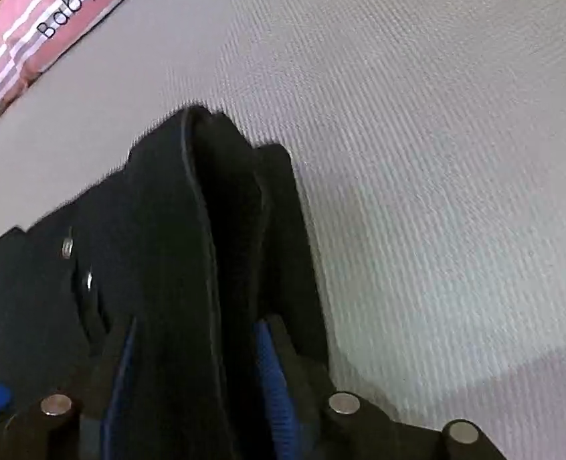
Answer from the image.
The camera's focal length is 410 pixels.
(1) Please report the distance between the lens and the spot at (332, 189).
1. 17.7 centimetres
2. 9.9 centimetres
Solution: 1
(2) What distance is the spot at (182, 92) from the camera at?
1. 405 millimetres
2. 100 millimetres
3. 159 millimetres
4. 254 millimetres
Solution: 4
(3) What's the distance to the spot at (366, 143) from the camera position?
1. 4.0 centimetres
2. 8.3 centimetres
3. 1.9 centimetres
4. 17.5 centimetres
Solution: 4
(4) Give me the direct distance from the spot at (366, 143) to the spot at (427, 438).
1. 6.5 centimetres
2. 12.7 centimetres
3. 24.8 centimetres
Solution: 2
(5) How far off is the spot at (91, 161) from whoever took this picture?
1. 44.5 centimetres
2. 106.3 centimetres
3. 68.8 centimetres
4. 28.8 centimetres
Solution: 4
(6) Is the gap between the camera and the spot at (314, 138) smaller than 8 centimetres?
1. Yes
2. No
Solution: 2
